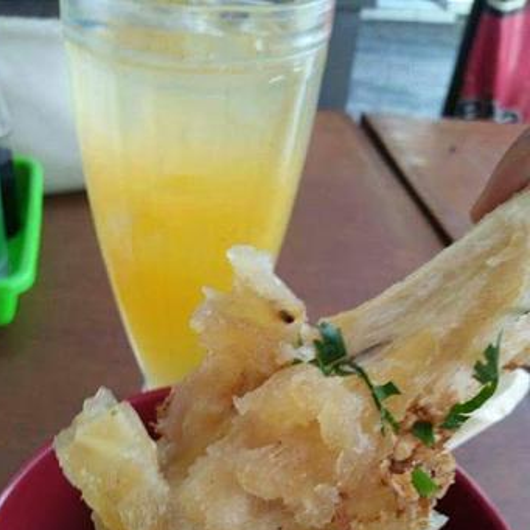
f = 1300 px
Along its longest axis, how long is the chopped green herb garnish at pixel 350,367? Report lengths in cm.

2.8 cm

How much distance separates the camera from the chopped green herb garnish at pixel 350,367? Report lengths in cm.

27.1 cm

